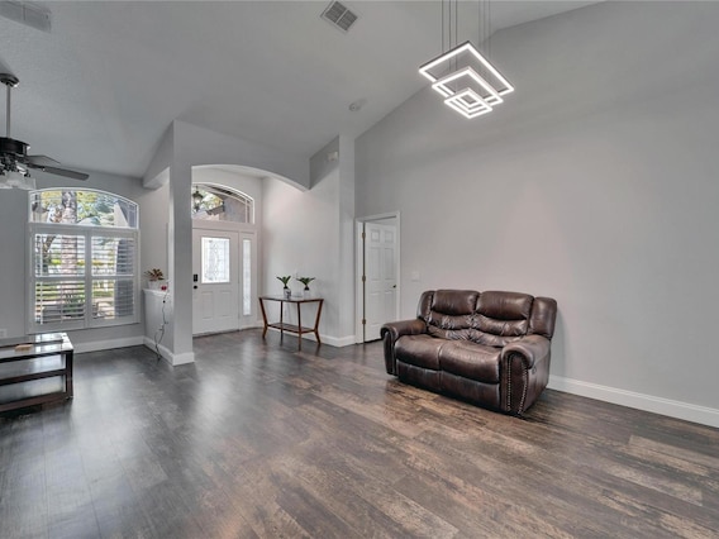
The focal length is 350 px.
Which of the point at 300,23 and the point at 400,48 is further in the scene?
the point at 400,48

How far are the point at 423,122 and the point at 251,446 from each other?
429 cm

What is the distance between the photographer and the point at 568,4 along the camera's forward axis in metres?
3.33

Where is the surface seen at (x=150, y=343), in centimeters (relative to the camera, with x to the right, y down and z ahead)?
(-325, 115, 542)

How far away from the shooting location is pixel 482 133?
160 inches

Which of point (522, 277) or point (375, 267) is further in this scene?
point (375, 267)

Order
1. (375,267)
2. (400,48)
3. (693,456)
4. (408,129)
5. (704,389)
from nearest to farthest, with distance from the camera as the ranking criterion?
1. (693,456)
2. (704,389)
3. (400,48)
4. (408,129)
5. (375,267)

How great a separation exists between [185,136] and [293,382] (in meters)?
3.39

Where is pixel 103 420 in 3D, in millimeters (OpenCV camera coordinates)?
(-2115, 1250, 2887)

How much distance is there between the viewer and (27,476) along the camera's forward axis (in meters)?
2.13

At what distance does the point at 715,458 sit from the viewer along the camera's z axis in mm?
2270

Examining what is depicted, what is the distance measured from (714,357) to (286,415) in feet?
11.7

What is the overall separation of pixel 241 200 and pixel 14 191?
3.28 metres

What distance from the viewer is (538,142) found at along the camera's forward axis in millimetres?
3656

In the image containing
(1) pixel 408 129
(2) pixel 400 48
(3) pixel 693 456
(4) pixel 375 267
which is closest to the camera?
(3) pixel 693 456

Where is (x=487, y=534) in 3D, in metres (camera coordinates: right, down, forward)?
(0.62, 1.27, 1.64)

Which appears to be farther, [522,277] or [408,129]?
[408,129]

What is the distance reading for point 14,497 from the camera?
6.32ft

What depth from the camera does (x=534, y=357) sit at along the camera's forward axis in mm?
2889

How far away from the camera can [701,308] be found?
2815 mm

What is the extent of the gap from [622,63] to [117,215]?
267 inches

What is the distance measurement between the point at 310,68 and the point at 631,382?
4.65m

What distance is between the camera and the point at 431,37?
13.1 feet
